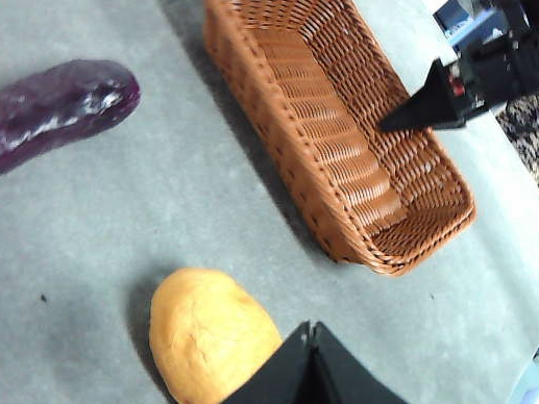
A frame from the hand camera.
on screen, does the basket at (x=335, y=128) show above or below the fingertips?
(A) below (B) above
B
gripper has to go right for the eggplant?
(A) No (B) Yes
A
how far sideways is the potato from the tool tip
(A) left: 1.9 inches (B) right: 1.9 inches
A
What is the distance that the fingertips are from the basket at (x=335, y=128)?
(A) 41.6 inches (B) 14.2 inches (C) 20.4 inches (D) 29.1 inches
B
